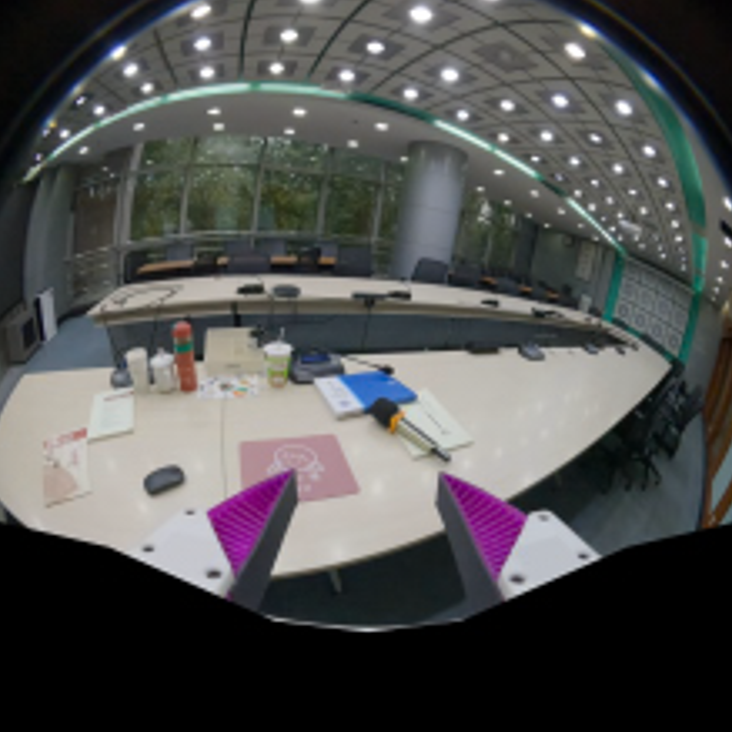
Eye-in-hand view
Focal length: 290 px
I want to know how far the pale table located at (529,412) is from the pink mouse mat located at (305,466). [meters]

0.874 meters

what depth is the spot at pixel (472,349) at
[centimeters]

149.5 centimeters

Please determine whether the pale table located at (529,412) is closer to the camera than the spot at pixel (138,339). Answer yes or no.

yes

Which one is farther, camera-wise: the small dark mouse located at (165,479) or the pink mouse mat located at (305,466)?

the pink mouse mat

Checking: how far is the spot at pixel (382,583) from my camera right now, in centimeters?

110.9 centimeters

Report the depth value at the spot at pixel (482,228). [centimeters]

700.2 centimeters

